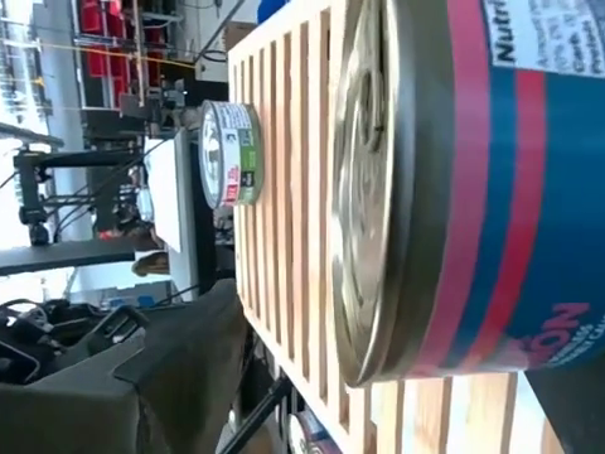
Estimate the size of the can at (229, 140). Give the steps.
Physical span ≈ 7.6 cm
Opposite edges: (225, 103), (236, 204)
Apparent span = √((236 − 225)² + (204 − 103)²) = 102 px
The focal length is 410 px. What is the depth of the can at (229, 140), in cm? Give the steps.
Depth = focal length × physical span / apparent span = 410 × 7.6 / 102 = 30.5 cm
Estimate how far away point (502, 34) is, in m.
0.05
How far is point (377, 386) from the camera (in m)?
0.19
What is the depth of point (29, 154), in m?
1.11
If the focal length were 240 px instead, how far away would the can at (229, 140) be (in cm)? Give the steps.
Depth = focal length × physical span / apparent span = 240 × 7.6 / 102 = 17.9 cm
